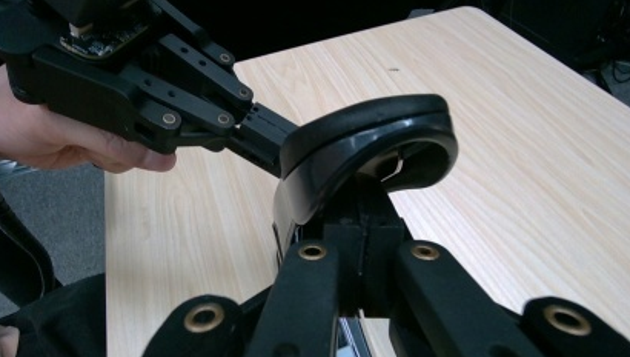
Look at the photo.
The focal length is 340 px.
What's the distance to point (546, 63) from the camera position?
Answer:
456 mm
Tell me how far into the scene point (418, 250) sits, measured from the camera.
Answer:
73 mm
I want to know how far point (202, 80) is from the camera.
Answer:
162 mm
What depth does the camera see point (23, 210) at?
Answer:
1102 mm
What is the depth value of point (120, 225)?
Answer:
324 mm
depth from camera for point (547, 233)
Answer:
301 mm
